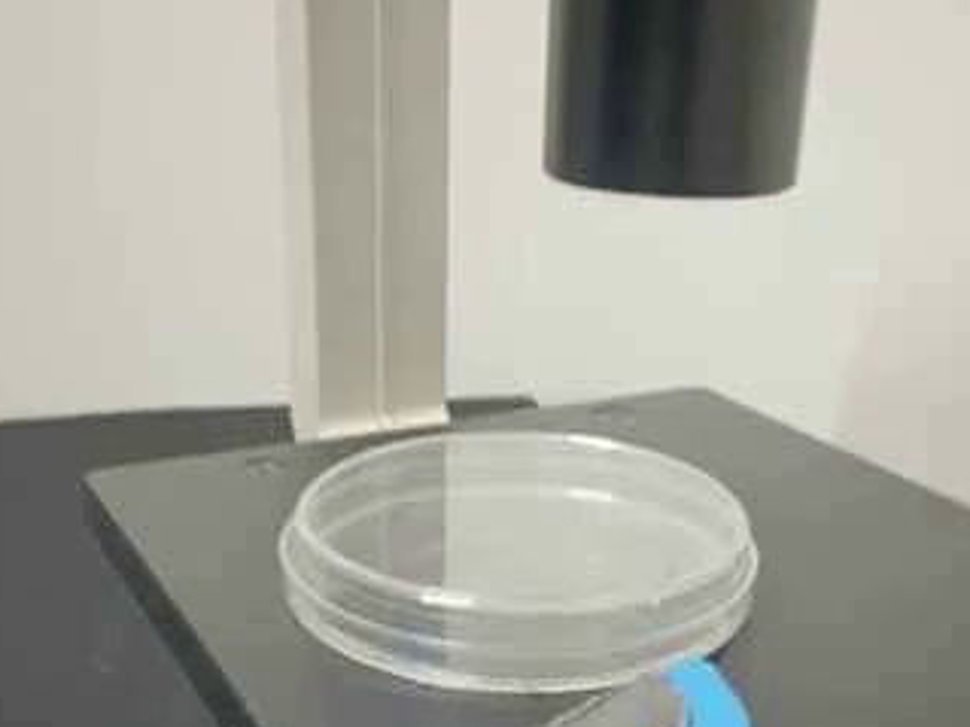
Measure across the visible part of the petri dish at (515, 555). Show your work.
True size ≈ 8.8 cm
Opposite edges: (281, 564), (758, 564)
Size in pixels = 758 - 281 = 477 px
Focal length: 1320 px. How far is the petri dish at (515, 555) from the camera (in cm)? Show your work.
Distance = focal length * true size / size in pixels = 1320 * 8.8 / 477 = 24.4 cm
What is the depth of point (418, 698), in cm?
21.4
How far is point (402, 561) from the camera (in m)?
0.25
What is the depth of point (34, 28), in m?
0.76
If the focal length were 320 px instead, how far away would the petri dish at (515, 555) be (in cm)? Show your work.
Distance = focal length * true size / size in pixels = 320 * 8.8 / 477 = 5.9 cm
